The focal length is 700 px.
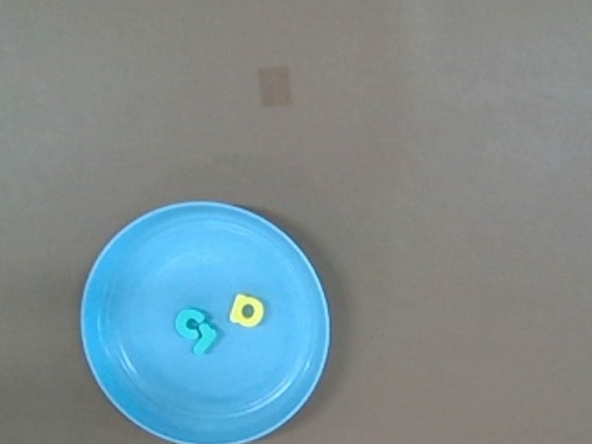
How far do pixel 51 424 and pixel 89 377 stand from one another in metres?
0.055

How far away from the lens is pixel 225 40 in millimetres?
564

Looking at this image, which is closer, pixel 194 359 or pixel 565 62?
pixel 565 62

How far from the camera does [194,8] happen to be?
56.5 cm

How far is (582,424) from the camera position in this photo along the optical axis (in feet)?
1.821

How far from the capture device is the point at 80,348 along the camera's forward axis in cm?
59.5

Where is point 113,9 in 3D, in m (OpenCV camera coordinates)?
(-0.140, -0.163, 0.572)

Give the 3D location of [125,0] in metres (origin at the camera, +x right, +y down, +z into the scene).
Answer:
(-0.130, -0.169, 0.570)

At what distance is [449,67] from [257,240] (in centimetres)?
20.1

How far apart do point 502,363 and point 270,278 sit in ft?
0.664

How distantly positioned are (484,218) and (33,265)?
370 mm

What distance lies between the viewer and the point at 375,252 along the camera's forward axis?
22.19 inches

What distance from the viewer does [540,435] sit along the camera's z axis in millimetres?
559

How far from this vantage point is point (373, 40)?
55.2 cm

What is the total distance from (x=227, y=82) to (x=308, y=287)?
172 millimetres

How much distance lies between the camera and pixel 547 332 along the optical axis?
553mm

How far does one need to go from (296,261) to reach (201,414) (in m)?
0.150

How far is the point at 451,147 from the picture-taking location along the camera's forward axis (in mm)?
552

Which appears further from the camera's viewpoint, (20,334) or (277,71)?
(20,334)

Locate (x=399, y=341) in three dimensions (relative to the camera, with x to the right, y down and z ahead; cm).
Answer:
(8.5, 9.8, 56.7)
